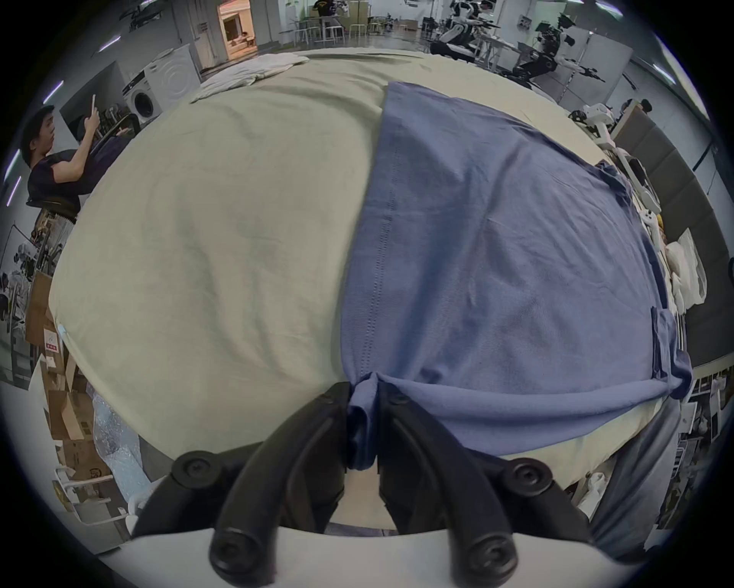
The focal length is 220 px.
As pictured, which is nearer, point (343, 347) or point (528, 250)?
point (343, 347)

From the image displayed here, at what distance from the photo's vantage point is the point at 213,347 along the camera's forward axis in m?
0.111

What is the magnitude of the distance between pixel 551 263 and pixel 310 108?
0.315m

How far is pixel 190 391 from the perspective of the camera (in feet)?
0.327

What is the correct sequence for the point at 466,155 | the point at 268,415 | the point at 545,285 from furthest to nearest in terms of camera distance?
the point at 466,155, the point at 545,285, the point at 268,415

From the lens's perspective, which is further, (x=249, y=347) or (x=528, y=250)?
(x=528, y=250)

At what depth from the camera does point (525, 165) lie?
0.599ft

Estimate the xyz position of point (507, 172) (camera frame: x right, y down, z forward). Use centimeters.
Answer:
(14.4, -12.6, 17.0)

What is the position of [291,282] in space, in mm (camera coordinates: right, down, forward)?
(-46, -7, 126)

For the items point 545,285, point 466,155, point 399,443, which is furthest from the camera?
point 466,155

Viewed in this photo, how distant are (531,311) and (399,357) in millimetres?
100

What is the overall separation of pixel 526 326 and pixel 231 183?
26.6 centimetres

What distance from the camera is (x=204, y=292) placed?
4.78 inches

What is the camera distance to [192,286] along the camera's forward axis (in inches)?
4.81

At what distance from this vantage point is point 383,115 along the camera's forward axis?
0.184 metres

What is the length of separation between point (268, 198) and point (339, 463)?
178 mm

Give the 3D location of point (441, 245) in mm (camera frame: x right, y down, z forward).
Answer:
(49, -32, 136)

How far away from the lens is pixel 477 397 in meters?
0.104

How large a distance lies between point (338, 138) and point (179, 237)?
17.4 cm

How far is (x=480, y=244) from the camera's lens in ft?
0.451

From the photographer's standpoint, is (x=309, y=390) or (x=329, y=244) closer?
(x=309, y=390)

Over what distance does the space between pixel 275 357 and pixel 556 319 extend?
0.194 m

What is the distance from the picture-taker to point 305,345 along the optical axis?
114mm
